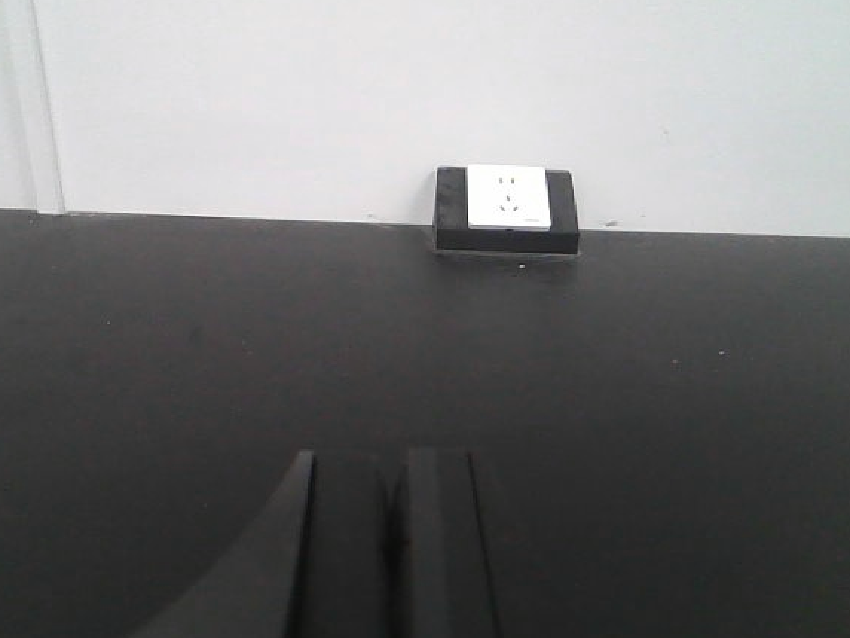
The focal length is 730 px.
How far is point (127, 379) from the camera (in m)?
0.50
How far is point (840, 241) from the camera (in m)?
0.82
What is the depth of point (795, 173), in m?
0.81
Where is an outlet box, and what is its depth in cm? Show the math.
Position in the image: (508, 198)
Edge pixels: (467, 197), (549, 197)
Apparent span = 549 − 467 = 82 px
Physical span ≈ 8.6 cm
Distance = focal length × physical span ÷ apparent span = 730 × 8.6 ÷ 82 = 76.6 cm
